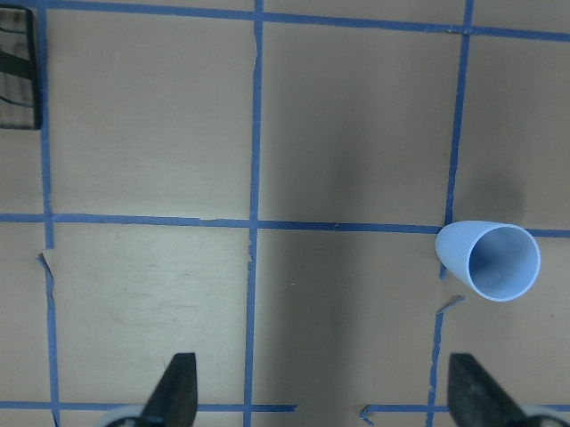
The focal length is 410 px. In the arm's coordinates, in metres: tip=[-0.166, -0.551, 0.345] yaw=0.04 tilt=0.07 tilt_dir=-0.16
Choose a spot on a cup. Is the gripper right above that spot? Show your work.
Cup: pixel (493, 257)
Spot straight below the gripper: (278, 228)
Error right in the image ~ 0.250 m
Error up in the image ~ -0.033 m
Image right, in the arm's axes = (cos(yaw), sin(yaw)) = (cos(0.04), sin(0.04)) = (0.999, 0.040)
Image up, in the arm's axes = (-sin(yaw), cos(yaw)) = (-0.040, 0.999)
Move = error right * image right + error up * image up = 0.250 * (0.999, 0.040) + (-0.033) * (-0.040, 0.999) = (0.251, -0.023) m
Target = tip + move = (-0.166, -0.551) + (0.251, -0.023) = (0.085, -0.574) m
Length of the move = sqrt(0.251**2 + (-0.023)**2) = 0.252 m
Lined up (within 0.02 m)? 0.252 >= 0.02, so no
